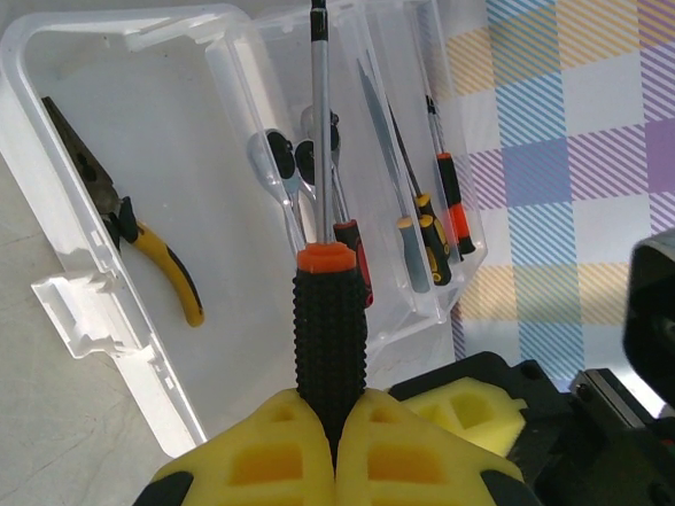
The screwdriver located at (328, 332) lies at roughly 84 mm from the camera.
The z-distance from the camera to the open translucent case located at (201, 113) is 325 mm.
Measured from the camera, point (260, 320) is 365 mm away.
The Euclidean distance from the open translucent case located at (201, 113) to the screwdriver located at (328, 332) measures 285 mm.
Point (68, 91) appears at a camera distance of 251 mm.
